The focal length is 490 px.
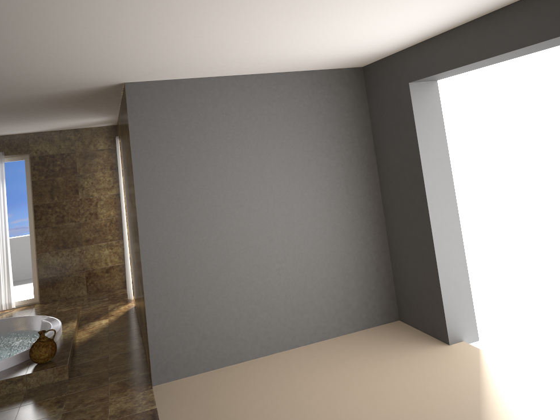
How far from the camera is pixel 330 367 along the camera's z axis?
14.1ft

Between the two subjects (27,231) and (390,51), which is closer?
(390,51)

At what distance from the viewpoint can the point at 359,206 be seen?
194 inches

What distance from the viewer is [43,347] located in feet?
15.7

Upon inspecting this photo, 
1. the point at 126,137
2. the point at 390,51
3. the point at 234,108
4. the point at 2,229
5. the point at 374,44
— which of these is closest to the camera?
the point at 374,44

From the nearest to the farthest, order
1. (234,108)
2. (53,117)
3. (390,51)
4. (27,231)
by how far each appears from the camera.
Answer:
(390,51) → (234,108) → (53,117) → (27,231)

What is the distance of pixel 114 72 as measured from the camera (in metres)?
3.63

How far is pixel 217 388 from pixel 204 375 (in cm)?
31

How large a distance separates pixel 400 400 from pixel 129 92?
10.2 feet

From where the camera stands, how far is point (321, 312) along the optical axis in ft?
15.9

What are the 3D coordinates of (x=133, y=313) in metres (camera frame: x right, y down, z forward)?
(-1.82, 1.24, 6.55)

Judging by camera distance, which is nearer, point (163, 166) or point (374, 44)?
point (374, 44)

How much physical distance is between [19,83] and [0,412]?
258 cm

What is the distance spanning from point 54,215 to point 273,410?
5186 mm

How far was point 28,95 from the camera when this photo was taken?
13.6ft

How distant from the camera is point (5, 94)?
3997 mm

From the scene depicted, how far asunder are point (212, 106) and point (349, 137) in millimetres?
1395

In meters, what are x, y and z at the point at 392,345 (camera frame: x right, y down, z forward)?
(0.96, 1.12, 4.57)

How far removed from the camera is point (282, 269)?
15.4 ft

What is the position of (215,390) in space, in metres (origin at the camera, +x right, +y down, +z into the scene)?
(-0.50, 1.34, 4.18)

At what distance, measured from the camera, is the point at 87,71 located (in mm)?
3466

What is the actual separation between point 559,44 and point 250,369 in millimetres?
3412

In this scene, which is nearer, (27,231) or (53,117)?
(53,117)
